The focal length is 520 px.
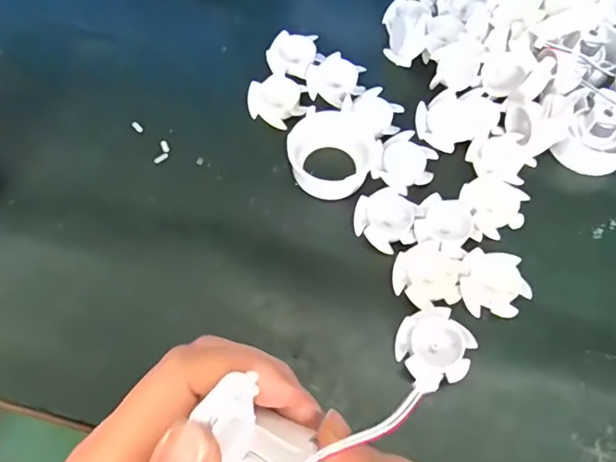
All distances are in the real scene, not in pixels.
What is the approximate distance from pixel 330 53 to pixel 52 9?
0.224 m

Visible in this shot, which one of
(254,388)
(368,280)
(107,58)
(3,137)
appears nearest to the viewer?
(254,388)

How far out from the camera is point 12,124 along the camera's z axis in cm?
34.6

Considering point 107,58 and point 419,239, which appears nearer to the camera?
point 419,239

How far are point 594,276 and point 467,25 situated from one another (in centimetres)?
18.7

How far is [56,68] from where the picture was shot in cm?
37.7

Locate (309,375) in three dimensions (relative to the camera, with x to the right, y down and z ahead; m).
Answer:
(0.001, 0.079, 0.284)

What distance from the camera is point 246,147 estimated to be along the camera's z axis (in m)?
0.352

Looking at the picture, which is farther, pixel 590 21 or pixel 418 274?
pixel 590 21

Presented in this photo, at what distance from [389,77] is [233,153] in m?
0.123

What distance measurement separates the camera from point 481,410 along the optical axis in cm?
27.6

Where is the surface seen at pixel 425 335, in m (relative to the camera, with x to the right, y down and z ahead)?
(0.064, 0.057, 0.284)

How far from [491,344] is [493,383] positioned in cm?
2.2

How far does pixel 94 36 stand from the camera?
39.8 cm

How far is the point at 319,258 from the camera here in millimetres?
311

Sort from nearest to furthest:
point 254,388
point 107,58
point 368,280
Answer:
point 254,388
point 368,280
point 107,58

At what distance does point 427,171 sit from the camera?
339 mm

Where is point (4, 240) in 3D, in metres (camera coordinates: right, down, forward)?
(-0.182, 0.006, 0.311)

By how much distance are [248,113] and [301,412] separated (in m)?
0.236

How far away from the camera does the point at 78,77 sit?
376mm

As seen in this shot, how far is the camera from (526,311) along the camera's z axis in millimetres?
300

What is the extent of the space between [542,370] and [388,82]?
211mm

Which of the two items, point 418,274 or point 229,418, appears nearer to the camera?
point 229,418
